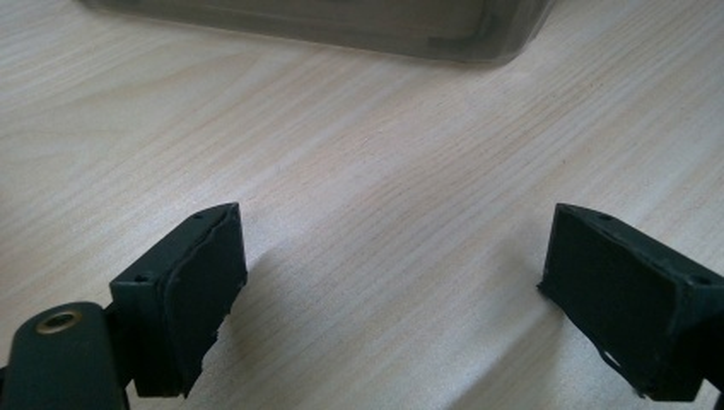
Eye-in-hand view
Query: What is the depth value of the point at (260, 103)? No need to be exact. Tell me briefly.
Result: The camera is 13 cm from the point at (260, 103).
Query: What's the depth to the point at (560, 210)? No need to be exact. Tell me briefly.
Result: 8 cm, roughly.
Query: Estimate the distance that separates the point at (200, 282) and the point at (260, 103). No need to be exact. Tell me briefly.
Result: roughly 8 cm
